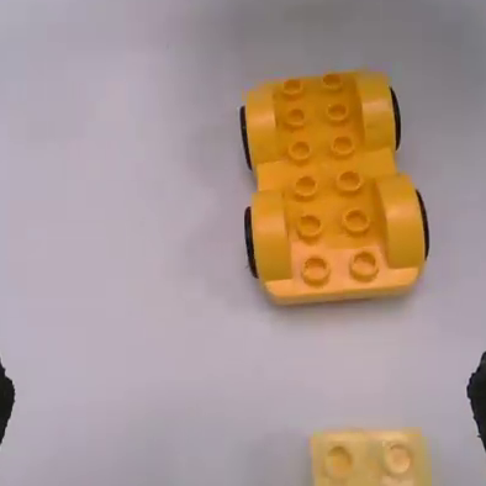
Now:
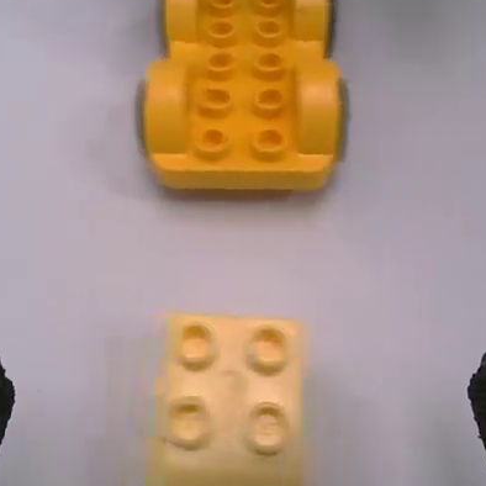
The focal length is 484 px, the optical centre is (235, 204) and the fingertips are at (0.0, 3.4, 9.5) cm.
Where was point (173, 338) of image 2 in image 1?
[318, 460]
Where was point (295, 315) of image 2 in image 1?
[410, 423]
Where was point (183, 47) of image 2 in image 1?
[269, 169]
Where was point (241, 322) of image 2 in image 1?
[371, 439]
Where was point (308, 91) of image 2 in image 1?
[392, 213]
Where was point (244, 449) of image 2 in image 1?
out of view
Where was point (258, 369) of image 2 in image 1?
[392, 475]
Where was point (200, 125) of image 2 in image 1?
[301, 251]
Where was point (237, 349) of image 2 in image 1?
[373, 462]
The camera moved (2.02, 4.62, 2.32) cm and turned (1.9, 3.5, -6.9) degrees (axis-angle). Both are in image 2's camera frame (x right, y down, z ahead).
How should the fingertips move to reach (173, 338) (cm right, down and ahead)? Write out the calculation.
Same point in image 1: (318, 460)
Lens distortion: small
Corrected for the turn = (318, 460) rotated by (-1.9, -3.5, 6.9) degrees = (257, 486)
Disparity in y = 486 - 338 = 148 px
Pixels from centre = 486 - 204 = 282 px
Depth = (focal length * move down - pixels from centre * move ahead) / disparity = (484 * 4.62 - 282 * 2.32) / 148 = (2236.08 - 654.24) / 148 = 1581.84 / 148 = 10.7 cm
Right of the camera = (x - centre x) * depth / focal length = (173 - 235) * 10.7 / 484 = -1.4 cm
Down from the camera = (y - centre y) * depth / focal length = (338 - 204) * 10.7 / 484 = 3.0 cm
From the fingertips = (right, down, depth) - fingertips = (-1.4, 3.0, 10.7) - (0.0, 3.4, 9.5) = (-1.4, -0.4, 1.2) cm
Between the fingers? maybe
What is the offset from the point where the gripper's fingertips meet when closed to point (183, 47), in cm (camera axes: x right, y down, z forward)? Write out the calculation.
Same point in image 1: (269, 169)
Lens distortion: small
Corrected for the turn = (269, 169) rotated by (-1.9, -3.5, 6.9) degrees = (242, 188)
Disparity in y = 188 - 47 = 141 px
Pixels from centre = 188 - 204 = -16 px
Depth = (focal length * move down - pixels from centre * move ahead) / disparity = (484 * 4.62 - (-16) * 2.32) / 141 = (2236.08 - (-37.12)) / 141 = 2273.2 / 141 = 16.1 cm
Right of the camera = (x - centre x) * depth / focal length = (183 - 235) * 16.1 / 484 = -1.7 cm
Down from the camera = (y - centre y) * depth / focal length = (47 - 204) * 16.1 / 484 = -5.2 cm
From the fingertips = (right, down, depth) - fingertips = (-1.7, -5.2, 16.1) - (0.0, 3.4, 9.5) = (-1.7, -8.6, 6.6) cm
Between the fingers? no
